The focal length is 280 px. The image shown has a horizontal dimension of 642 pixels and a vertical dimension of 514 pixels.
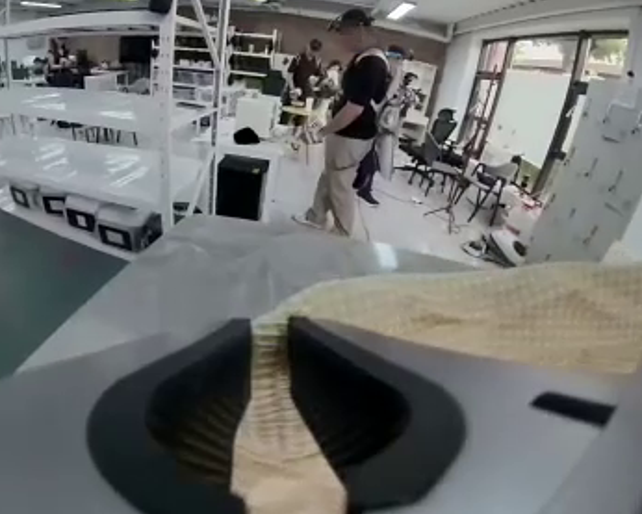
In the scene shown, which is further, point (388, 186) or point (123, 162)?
point (388, 186)

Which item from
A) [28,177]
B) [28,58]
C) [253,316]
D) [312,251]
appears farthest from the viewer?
[28,58]

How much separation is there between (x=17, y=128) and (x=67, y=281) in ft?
5.79

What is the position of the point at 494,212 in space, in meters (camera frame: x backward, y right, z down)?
(-3.192, 2.096, -0.443)

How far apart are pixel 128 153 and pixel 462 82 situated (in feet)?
18.97

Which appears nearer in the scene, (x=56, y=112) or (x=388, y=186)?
(x=56, y=112)

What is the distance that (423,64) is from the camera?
5.05 meters

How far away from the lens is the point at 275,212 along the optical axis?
249.4 cm

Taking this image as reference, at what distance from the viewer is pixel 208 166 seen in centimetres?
144.6

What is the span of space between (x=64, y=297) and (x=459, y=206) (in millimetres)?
3994

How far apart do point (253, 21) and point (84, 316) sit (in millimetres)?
6447

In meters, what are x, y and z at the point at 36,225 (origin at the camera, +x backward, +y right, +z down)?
(-1.161, -1.683, -0.084)

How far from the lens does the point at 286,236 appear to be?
47.5 centimetres

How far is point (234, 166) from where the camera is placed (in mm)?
1967

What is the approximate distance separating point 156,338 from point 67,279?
50.23 inches

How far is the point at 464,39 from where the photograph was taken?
4335 mm

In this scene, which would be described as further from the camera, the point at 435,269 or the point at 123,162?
the point at 123,162

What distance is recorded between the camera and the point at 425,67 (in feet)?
16.74

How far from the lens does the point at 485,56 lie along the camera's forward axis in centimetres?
412.9

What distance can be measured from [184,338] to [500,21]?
18.428ft

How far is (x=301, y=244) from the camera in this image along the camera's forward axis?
1.531ft

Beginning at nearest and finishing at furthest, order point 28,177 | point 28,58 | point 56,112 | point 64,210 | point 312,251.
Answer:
point 312,251 → point 56,112 → point 28,177 → point 64,210 → point 28,58

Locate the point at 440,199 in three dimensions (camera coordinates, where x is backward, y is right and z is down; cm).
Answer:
(-364.1, 161.0, -70.8)
